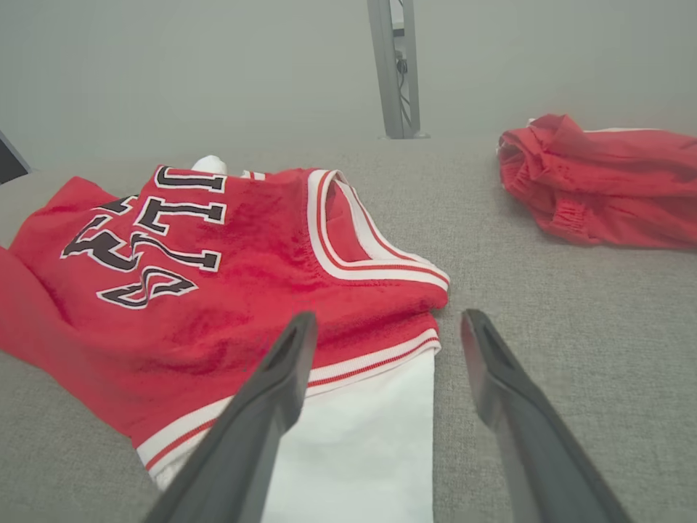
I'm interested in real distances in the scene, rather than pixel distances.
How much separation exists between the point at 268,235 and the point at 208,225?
3.5 cm

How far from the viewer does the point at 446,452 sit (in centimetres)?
15.5

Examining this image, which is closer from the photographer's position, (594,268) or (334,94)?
(594,268)

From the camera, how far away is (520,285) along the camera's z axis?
0.210 meters

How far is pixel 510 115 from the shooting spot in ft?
2.114

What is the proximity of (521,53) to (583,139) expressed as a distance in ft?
1.586

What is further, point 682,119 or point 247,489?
point 682,119

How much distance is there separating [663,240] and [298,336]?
243 millimetres

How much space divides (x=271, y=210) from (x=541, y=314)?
6.83 inches

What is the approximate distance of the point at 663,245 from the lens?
0.208 m

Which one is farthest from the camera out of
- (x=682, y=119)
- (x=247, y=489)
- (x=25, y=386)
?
(x=682, y=119)

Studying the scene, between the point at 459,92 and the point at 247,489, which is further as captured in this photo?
the point at 459,92

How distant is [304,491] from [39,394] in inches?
7.61

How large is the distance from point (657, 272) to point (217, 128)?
0.801 metres

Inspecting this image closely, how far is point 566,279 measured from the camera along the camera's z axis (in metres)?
0.205

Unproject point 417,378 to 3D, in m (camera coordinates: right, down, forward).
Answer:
(0.033, 0.056, 0.169)

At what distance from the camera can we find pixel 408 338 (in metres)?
0.185

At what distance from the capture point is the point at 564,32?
53.6 centimetres

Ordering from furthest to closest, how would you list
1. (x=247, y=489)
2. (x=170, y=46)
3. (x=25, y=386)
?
(x=170, y=46)
(x=25, y=386)
(x=247, y=489)

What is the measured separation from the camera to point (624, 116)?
0.591 metres

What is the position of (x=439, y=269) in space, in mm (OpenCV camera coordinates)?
(60, 5, 233)

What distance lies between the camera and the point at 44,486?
19.4 centimetres

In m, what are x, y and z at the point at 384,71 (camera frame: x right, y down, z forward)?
(0.066, -0.347, 0.647)
